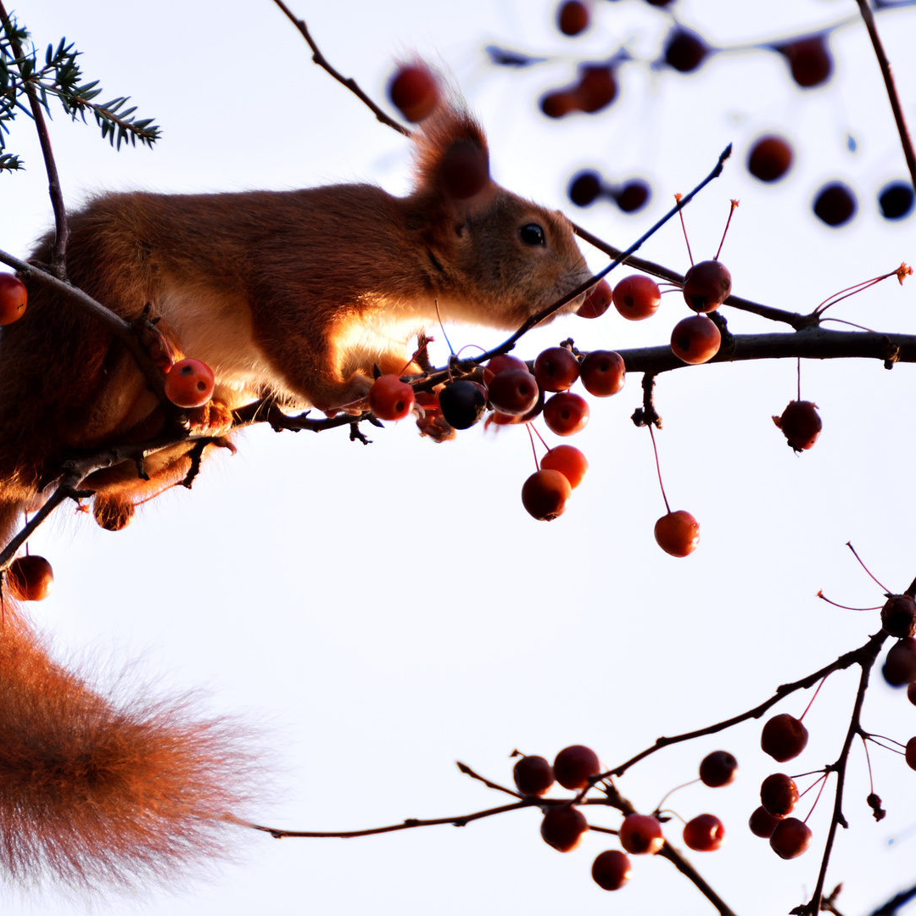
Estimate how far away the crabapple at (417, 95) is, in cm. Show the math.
Opposite edges: (399, 67), (431, 113)
Real size ≈ 2.0 cm
Size in the image = √((431 − 399)² + (113 − 67)²) = 56 px
Focal length ≈ 13270 px
Depth = focal length × real size ÷ size in the image = 13270 × 2.0 ÷ 56 = 473.9 cm
